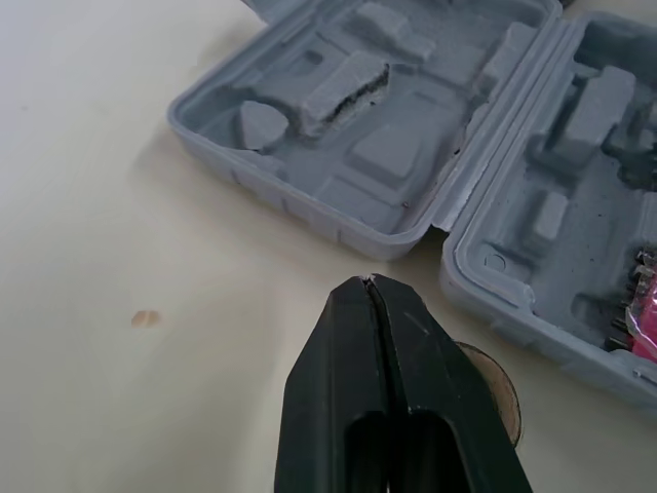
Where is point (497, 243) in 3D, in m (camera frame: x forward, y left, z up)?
(0.153, -0.063, 0.002)

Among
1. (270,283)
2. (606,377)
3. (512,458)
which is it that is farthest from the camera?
(270,283)

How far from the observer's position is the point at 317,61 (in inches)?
8.26

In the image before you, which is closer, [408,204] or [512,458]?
[512,458]

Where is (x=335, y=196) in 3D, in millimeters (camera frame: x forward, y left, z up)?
(168, -2, 22)

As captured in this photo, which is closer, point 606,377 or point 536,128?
point 606,377

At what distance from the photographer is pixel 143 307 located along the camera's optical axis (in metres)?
0.152

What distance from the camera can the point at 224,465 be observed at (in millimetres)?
124

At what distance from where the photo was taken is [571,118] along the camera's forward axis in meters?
0.185

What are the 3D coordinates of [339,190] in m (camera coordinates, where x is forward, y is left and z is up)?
(0.169, -0.003, 0.024)

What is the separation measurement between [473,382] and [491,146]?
0.139 metres

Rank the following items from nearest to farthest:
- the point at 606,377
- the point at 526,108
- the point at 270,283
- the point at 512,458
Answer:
1. the point at 512,458
2. the point at 606,377
3. the point at 270,283
4. the point at 526,108

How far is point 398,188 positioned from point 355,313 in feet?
0.328

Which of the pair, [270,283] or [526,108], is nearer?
[270,283]

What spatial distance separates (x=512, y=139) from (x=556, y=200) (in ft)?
0.112

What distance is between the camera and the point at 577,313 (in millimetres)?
145

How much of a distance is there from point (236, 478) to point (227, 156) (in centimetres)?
11.3

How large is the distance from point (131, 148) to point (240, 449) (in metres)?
0.145

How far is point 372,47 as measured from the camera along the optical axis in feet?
0.706

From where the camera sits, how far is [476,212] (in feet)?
0.489

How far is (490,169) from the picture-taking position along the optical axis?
6.50 inches

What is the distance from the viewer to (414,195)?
163 mm

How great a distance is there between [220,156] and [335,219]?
0.182ft
